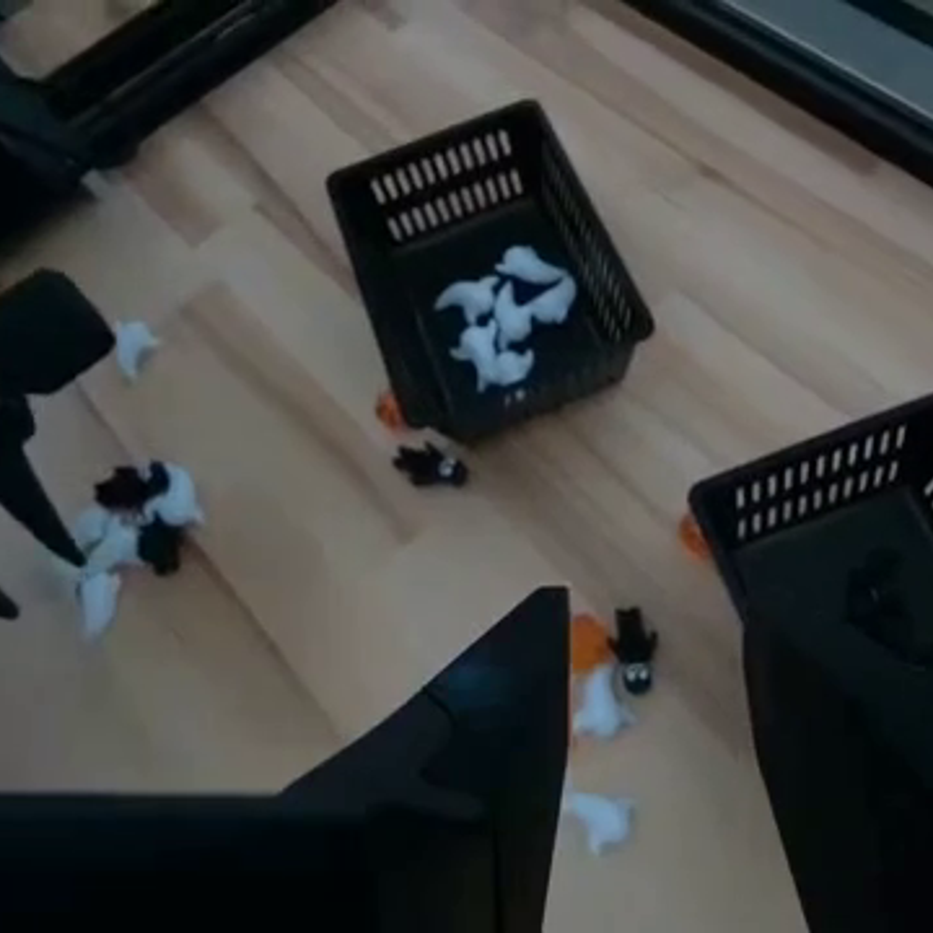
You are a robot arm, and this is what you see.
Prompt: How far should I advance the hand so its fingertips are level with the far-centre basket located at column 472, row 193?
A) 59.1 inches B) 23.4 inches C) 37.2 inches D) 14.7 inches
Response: D) 14.7 inches

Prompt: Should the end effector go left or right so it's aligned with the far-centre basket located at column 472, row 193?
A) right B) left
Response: B) left

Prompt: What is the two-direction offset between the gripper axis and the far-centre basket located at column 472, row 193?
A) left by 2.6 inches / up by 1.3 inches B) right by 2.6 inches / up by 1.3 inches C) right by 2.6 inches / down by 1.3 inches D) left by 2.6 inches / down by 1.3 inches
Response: A) left by 2.6 inches / up by 1.3 inches

